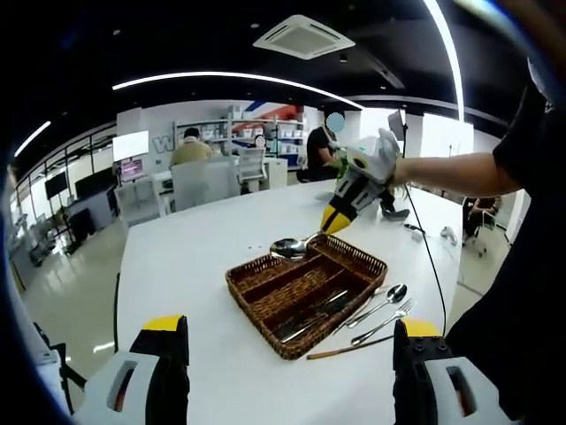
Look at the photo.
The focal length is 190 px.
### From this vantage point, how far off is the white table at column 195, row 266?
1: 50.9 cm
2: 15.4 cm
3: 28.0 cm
1

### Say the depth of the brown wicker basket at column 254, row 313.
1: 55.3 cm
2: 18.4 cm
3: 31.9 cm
3

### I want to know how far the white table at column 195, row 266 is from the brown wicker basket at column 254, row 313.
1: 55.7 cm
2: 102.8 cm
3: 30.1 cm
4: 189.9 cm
3

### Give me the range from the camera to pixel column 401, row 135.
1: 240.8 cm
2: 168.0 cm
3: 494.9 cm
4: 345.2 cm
2

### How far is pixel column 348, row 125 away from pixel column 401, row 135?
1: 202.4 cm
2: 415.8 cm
2

